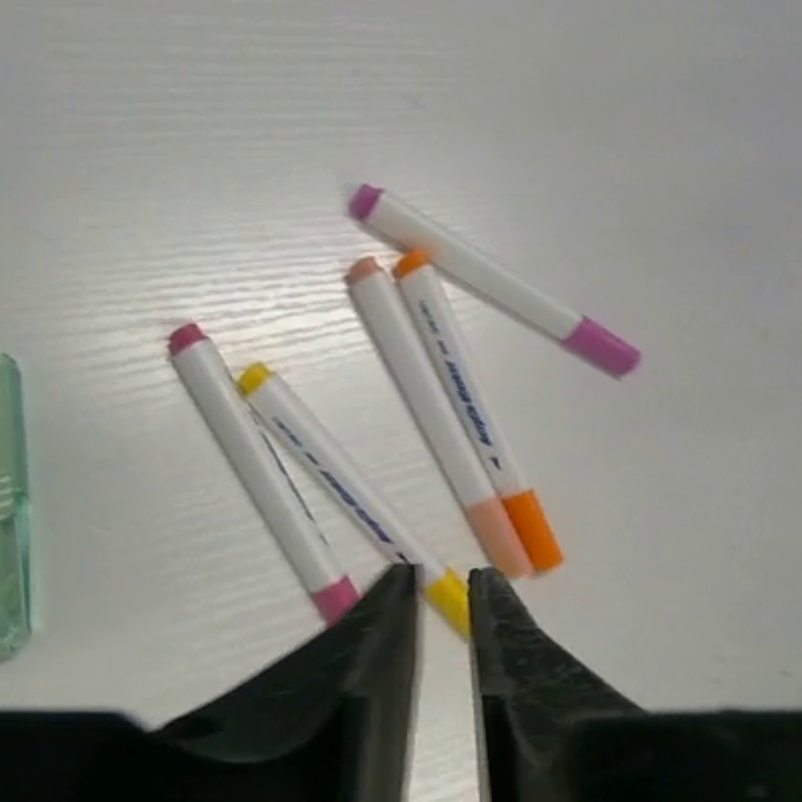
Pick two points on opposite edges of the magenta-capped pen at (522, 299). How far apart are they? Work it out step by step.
Physical size ≈ 12.2 cm
Endpoints: (353, 194), (633, 368)
Size in the image = √((633 − 353)² + (368 − 194)²) = 330 px
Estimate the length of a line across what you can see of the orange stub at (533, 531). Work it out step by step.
Physical size ≈ 3.0 cm
Endpoints: (517, 495), (552, 570)
Size in the image = √((552 − 517)² + (570 − 495)²) = 83 px
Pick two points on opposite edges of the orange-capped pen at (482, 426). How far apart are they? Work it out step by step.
Physical size ≈ 12.0 cm
Endpoints: (407, 257), (547, 570)
Size in the image = √((547 − 407)² + (570 − 257)²) = 343 px
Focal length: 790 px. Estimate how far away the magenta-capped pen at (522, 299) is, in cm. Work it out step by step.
Distance from the camera = focal length × physical size / size in the image = 790 × 12.2 / 330 = 29.2 cm
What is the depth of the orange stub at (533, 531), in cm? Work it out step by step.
Distance from the camera = focal length × physical size / size in the image = 790 × 3.0 / 83 = 28.6 cm
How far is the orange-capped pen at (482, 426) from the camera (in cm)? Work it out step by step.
Distance from the camera = focal length × physical size / size in the image = 790 × 12.0 / 343 = 27.6 cm
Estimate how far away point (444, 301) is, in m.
0.28
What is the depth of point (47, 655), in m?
0.22
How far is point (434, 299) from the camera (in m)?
0.27
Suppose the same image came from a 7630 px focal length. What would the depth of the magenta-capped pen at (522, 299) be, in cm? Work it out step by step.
Distance from the camera = focal length × physical size / size in the image = 7630 × 12.2 / 330 = 282.1 cm
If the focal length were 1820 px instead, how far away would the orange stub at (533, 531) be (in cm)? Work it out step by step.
Distance from the camera = focal length × physical size / size in the image = 1820 × 3.0 / 83 = 65.8 cm
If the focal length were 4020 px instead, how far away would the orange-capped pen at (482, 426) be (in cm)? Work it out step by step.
Distance from the camera = focal length × physical size / size in the image = 4020 × 12.0 / 343 = 140.6 cm
